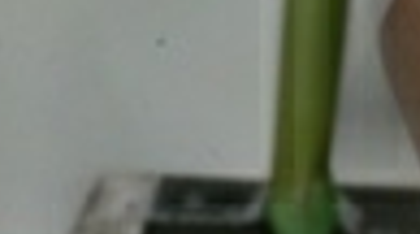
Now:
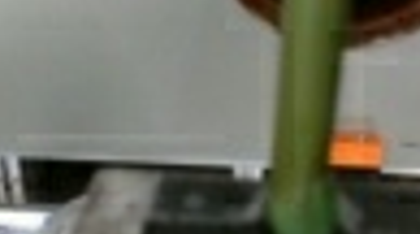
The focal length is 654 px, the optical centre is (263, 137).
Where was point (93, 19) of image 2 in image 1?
[212, 147]
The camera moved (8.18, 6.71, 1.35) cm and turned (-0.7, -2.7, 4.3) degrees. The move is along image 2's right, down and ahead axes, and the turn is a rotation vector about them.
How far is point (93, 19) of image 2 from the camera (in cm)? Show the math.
Same point in image 1: (212, 147)
Lens distortion: small
Without the rotation = (212, 147) rotated by (0.7, 2.7, -4.3) degrees = (243, 142)
Parallax in x = 243 - 93 = 150 px
Pixels from centre = 243 - 263 = -20 px
Depth = (focal length · move right - pixels from centre · move ahead) / parallax = (654 · 8.18 - (-20) · 1.35) / 150 = (5349.72 - (-27)) / 150 = 5376.72 / 150 = 35.8 cm
